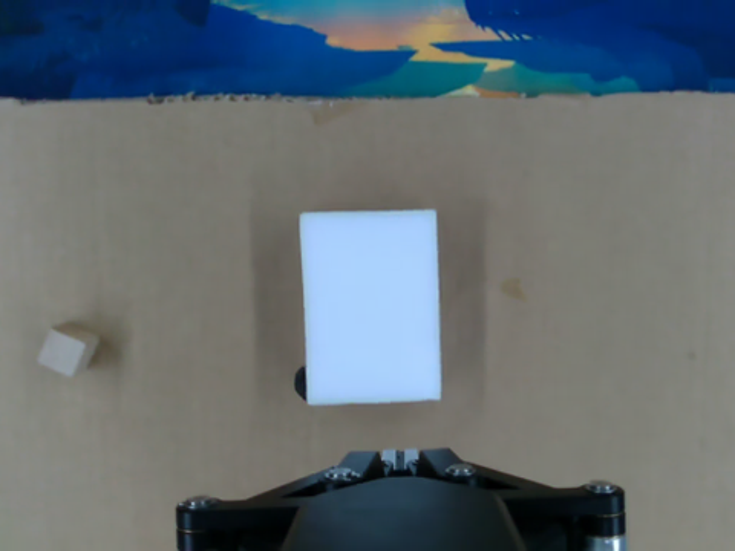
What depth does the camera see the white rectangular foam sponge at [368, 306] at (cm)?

The camera is 34.8cm from the white rectangular foam sponge at [368, 306].

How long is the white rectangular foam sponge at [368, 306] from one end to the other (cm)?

I'd guess 9.8cm.

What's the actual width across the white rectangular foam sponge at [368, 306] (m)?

That'd be about 0.067m.

